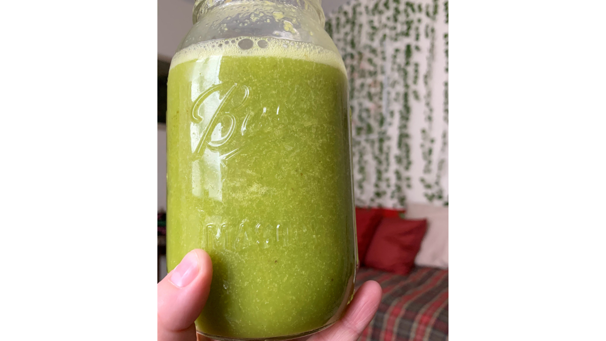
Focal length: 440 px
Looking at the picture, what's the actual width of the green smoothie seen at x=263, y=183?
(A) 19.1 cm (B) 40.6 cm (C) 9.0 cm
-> (C)
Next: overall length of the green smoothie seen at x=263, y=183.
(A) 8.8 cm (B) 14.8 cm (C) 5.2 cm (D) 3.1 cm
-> (B)
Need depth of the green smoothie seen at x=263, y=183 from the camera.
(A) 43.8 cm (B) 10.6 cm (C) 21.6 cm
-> (C)
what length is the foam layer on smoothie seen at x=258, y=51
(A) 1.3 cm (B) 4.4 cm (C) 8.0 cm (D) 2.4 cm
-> (C)
